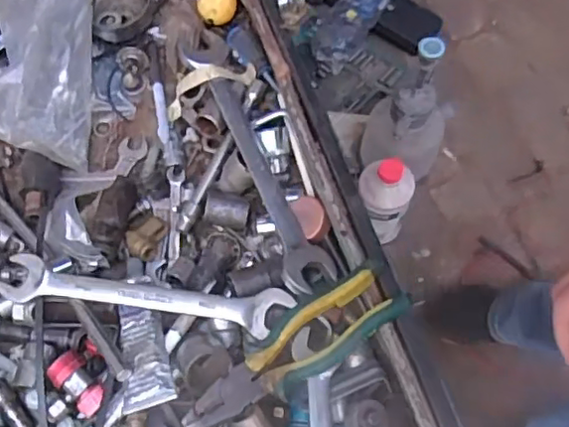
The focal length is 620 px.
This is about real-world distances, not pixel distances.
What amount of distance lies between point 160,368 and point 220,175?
0.196m

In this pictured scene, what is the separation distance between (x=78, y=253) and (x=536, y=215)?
102.2 centimetres

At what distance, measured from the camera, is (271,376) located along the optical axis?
18.15 inches

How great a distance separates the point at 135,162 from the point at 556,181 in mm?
1018

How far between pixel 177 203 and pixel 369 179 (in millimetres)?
628

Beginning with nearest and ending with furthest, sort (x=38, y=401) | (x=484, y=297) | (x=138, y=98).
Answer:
(x=38, y=401)
(x=138, y=98)
(x=484, y=297)

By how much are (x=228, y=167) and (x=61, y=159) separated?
0.527 feet

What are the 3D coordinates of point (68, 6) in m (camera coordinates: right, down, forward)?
(-0.199, -0.189, 0.552)

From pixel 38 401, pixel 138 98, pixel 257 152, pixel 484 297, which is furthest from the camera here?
pixel 484 297

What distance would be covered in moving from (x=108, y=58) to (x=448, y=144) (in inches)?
35.33

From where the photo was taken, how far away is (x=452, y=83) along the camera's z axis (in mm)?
1428

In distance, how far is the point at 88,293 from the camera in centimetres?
49.1

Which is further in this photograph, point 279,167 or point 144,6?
point 144,6

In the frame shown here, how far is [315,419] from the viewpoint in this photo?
18.73 inches

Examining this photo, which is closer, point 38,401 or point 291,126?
point 38,401

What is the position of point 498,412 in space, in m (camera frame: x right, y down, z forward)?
(0.414, 0.392, 1.247)

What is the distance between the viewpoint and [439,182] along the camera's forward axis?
1.311 meters

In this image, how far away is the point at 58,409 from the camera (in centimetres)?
47.6

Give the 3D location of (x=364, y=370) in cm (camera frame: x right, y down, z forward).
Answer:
(6.0, 12.2, 48.0)

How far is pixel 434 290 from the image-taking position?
4.037 feet

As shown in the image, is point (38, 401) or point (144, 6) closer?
point (38, 401)

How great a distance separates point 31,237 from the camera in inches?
21.03

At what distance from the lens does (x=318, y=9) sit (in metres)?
1.423
